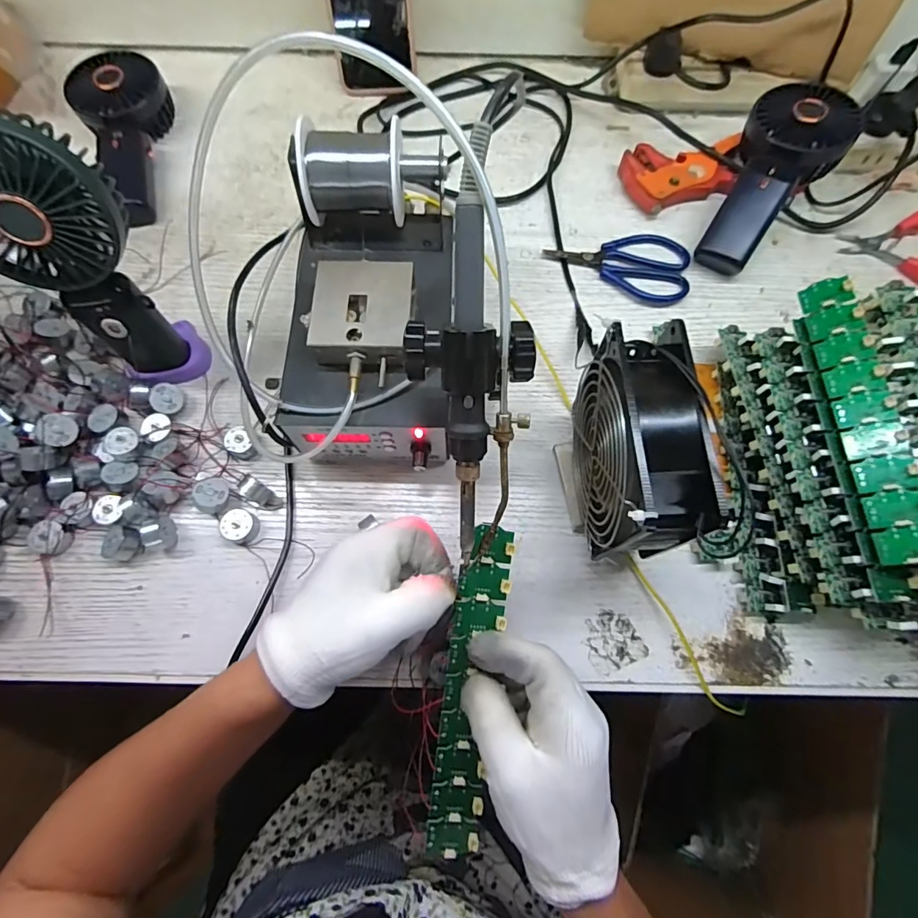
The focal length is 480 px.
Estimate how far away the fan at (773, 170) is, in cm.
42.6
